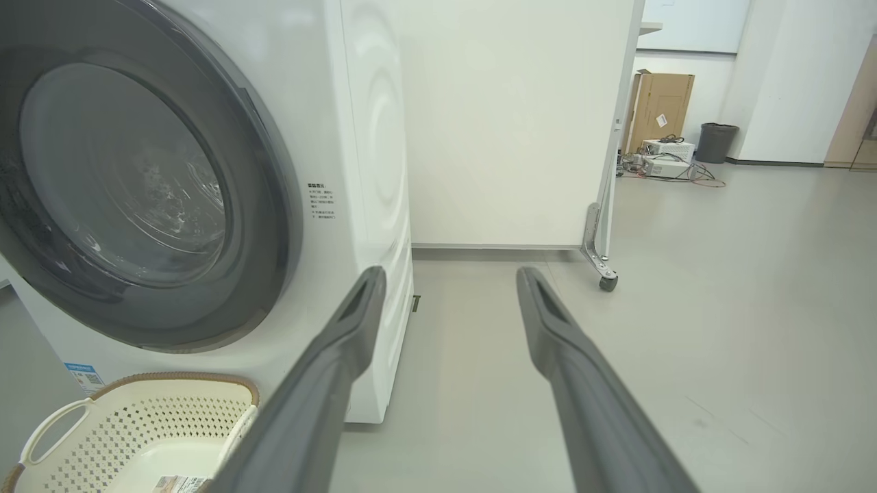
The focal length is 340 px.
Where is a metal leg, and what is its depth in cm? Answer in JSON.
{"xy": [589, 250], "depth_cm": 116.2}
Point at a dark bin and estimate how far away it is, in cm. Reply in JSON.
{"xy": [717, 134], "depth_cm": 290.3}
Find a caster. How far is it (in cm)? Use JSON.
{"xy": [607, 283], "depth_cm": 103.8}
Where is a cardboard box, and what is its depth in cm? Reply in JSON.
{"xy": [662, 90], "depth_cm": 287.1}
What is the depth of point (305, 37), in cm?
34.1
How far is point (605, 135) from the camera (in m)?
0.989
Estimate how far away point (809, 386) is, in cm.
70.1
